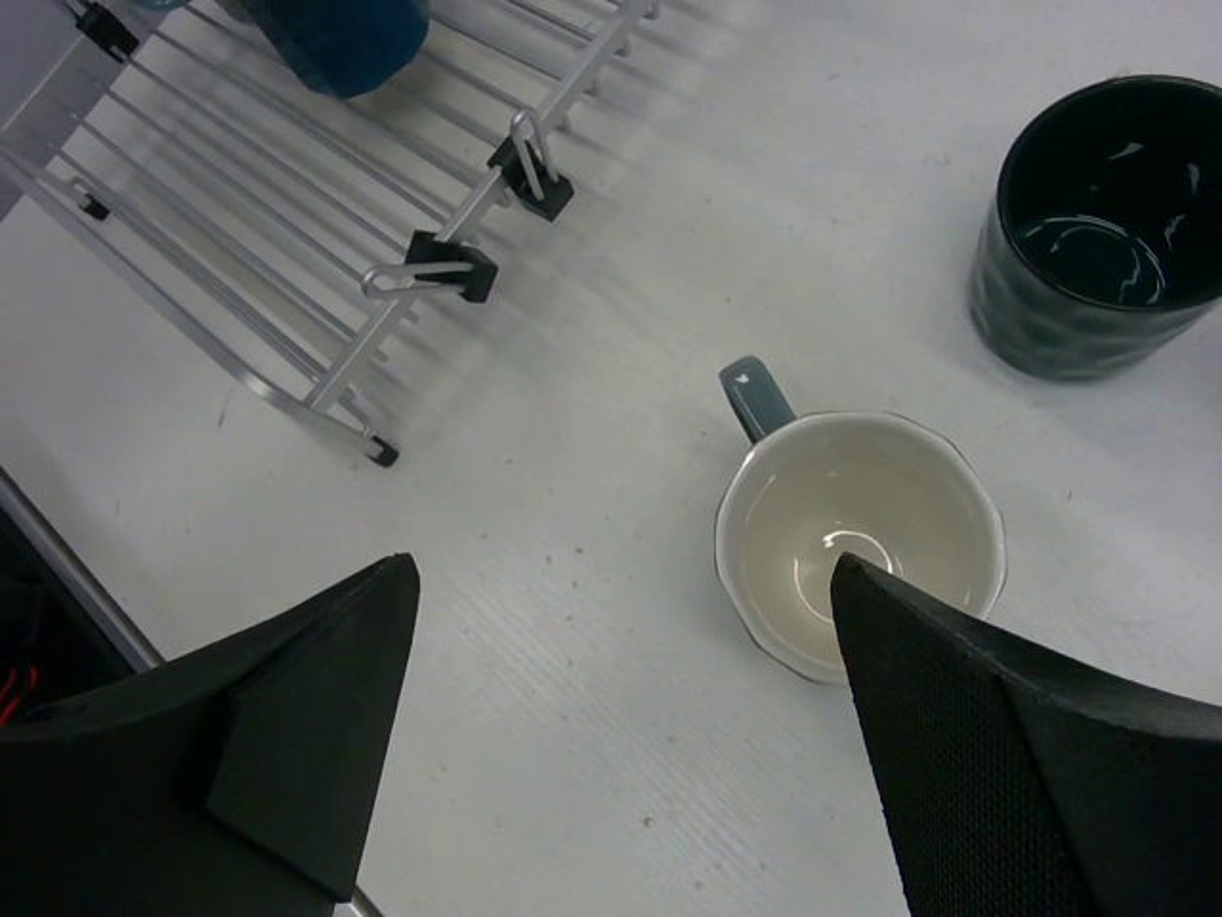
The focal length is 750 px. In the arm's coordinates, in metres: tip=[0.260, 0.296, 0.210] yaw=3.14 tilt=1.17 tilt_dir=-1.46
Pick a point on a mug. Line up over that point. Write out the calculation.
Mug: pixel (875, 488)
Spot straight below the gripper: (738, 627)
Offset right in the picture ≈ 0.057 m
Offset up in the picture ≈ 0.038 m
Picture right, in the arm's axes = (cos(yaw), sin(yaw)) = (cos(3.14), sin(3.14)) = (-1.000, 0.002)
Picture up, in the arm's axes = (-sin(yaw), cos(yaw)) = (-0.002, -1.000)
Move = offset right × picture right + offset up × picture up = 0.057 × (-1.000, 0.002) + 0.038 × (-0.002, -1.000) = (-0.057, -0.038) m
New position = tip + move = (0.260, 0.296) + (-0.057, -0.038) = (0.203, 0.258) m
Length of the move = √((-0.057)² + (-0.038)²) = 0.069 m
Lined up before the move (within 0.02 m)? 0.069 ≥ 0.02, so no
